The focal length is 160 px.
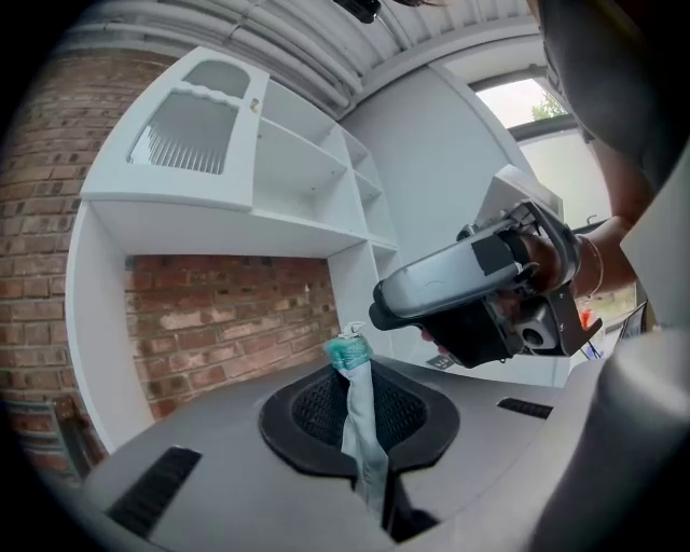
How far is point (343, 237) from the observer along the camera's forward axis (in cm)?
52.1

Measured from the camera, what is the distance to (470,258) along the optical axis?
78 millimetres

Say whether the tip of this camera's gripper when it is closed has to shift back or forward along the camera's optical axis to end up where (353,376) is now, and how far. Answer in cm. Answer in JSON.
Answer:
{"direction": "back", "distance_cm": 2.9}

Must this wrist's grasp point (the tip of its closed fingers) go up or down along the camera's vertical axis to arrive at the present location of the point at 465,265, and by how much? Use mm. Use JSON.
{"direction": "up", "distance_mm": 58}

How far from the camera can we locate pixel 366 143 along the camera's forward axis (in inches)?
39.47

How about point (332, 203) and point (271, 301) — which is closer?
point (271, 301)

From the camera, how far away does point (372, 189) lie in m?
0.79

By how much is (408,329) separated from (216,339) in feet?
2.62

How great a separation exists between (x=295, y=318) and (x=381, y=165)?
1.02 meters

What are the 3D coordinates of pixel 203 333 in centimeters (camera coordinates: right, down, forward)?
(-43.4, 17.4, 37.1)

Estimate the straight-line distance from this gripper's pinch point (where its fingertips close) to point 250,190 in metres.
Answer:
0.32

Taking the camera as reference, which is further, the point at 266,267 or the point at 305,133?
the point at 305,133

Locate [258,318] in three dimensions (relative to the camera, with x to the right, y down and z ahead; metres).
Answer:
(-0.322, 0.153, 0.518)

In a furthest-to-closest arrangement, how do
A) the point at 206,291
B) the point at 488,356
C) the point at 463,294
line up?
the point at 206,291 > the point at 488,356 > the point at 463,294

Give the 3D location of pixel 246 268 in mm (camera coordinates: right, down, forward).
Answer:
(-368, -21, 522)

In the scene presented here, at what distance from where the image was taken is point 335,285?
2.278 feet

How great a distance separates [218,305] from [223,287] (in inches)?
2.41

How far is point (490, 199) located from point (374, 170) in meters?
0.94

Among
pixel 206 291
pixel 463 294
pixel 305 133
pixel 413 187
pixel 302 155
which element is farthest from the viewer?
pixel 413 187

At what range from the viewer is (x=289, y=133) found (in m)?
0.39

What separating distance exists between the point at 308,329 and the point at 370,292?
1.028ft

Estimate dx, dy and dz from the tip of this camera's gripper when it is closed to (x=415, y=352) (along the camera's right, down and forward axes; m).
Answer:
(0.285, 0.294, 0.558)

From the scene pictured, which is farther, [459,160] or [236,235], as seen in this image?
[459,160]

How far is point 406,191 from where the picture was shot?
84.2cm

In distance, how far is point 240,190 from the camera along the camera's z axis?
0.797ft

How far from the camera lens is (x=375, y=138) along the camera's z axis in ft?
3.17

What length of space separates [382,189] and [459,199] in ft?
1.42
